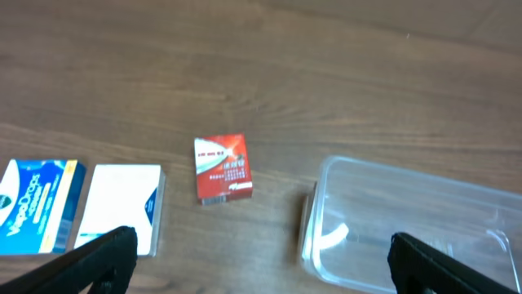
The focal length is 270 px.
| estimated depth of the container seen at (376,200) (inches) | 15 |
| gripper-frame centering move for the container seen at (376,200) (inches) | right 6 / down 6 |
